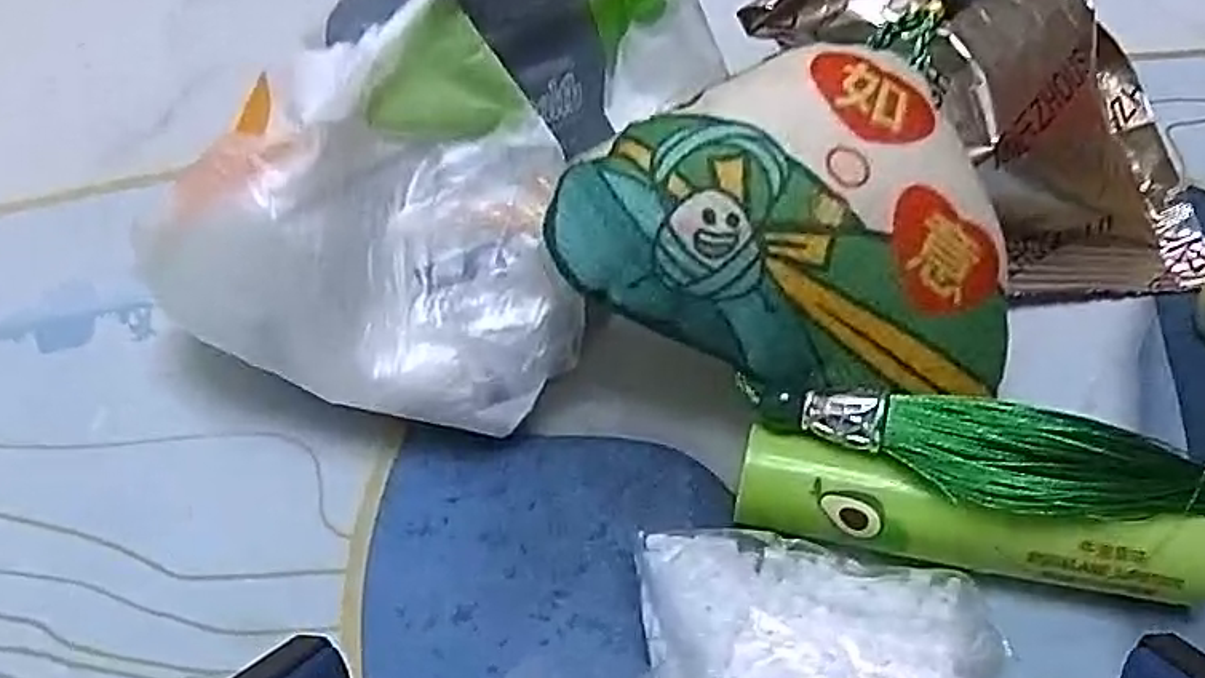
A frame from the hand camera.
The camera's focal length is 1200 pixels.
### Printed on a clear overhead transparency and flipped over, which side of the green tube would the foil packet @ (1055, 120) show up on, left or right?
a. right
b. left
b.

### Moving the center of a region of interest from the green tassel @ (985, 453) over to the green tube, is the horizontal move to the right or left?
a. left
b. right
a.

### If the robot turns its camera a little to the right, does the foil packet @ (1055, 120) move toward the middle of the view?
a. no
b. yes
b.

### Which side edge, left or right, could the green tassel reach with the shorter sideways trip?
a. left
b. right
b.

